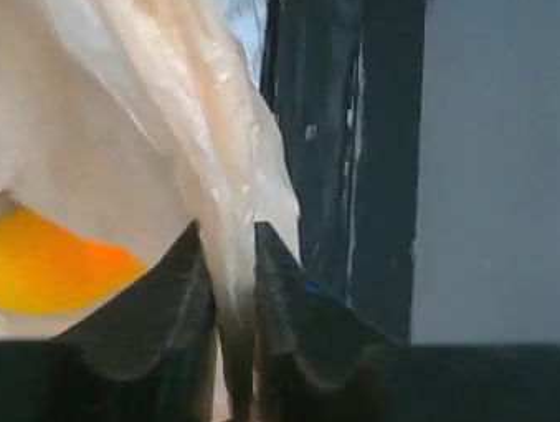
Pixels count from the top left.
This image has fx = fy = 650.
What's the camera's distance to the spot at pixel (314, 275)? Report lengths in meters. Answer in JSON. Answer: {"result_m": 0.426}
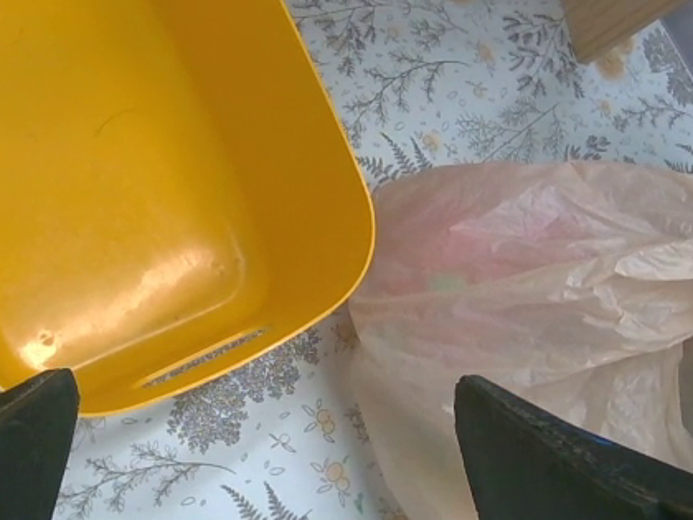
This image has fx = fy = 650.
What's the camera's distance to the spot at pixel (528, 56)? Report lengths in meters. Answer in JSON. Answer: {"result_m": 0.618}
